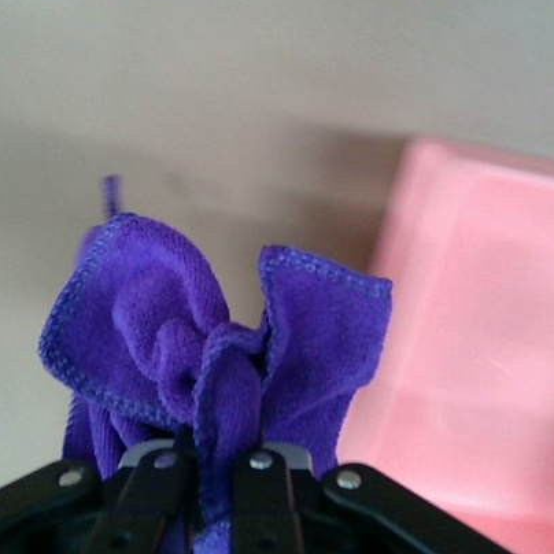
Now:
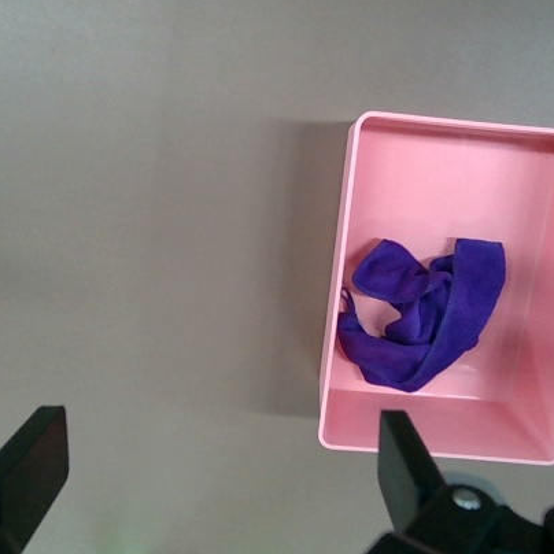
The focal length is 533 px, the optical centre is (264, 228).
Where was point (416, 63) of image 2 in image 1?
[543, 52]
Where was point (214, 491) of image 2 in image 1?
out of view
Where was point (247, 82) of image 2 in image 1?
[255, 55]
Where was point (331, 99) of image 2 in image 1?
[391, 97]
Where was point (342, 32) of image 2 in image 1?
out of view
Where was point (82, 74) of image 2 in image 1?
out of view
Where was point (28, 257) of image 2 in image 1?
out of view
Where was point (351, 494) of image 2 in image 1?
out of view
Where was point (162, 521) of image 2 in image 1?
out of view
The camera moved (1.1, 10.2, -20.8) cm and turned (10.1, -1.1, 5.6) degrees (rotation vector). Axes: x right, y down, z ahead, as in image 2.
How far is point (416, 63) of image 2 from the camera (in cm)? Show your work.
Match in image 1: (543, 52)
Lens distortion: small
Corrected for the turn = (543, 52) rotated by (-10.1, 1.1, -5.6) degrees = (530, 125)
Disparity in x = 530 - 416 = 114 px
Pixels from centre = 530 - 264 = 266 px
Depth = (focal length * move right - pixels from centre * move ahead) / disparity = (533 * 1.1 - 266 * (-20.8)) / 114 = (586.3 - (-5532.8)) / 114 = 6119.1 / 114 = 53.7 cm
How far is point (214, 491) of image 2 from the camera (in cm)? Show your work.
Match in image 1: out of view, so can't triangulate
Estimated depth: about 64.1 cm
